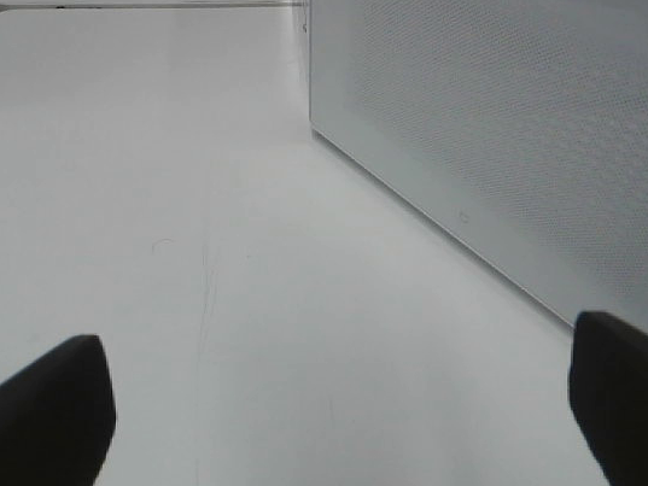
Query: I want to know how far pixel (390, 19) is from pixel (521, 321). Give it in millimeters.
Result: 226 mm.
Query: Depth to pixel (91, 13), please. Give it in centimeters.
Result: 65.8 cm.
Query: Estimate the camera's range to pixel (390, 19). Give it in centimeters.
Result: 38.7 cm.
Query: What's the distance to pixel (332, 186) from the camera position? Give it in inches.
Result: 19.7 in.
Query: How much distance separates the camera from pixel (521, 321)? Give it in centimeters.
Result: 41.8 cm.
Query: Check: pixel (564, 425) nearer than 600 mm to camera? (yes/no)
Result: Yes.
